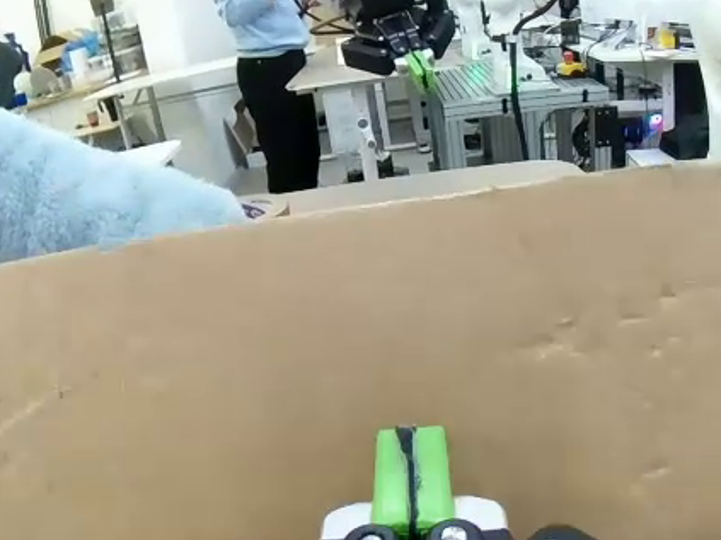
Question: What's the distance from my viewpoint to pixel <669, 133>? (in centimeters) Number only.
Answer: 201.1

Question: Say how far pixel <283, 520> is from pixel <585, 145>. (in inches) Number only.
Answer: 94.9

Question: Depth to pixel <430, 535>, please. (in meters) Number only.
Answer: 0.102

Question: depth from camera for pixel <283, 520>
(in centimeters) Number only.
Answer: 15.0

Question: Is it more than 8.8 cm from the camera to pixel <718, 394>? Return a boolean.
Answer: True

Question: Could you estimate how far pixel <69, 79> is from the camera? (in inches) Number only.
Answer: 165.6

